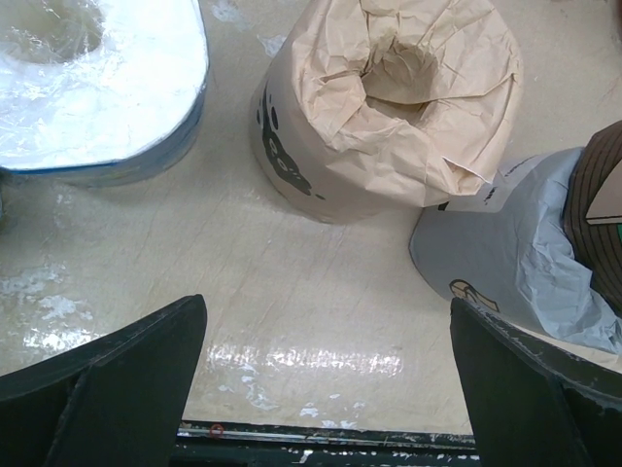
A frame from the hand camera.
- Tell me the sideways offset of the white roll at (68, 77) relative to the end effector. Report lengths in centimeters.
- left by 9.1 centimeters
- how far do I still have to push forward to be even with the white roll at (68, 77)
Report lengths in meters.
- 0.058 meters
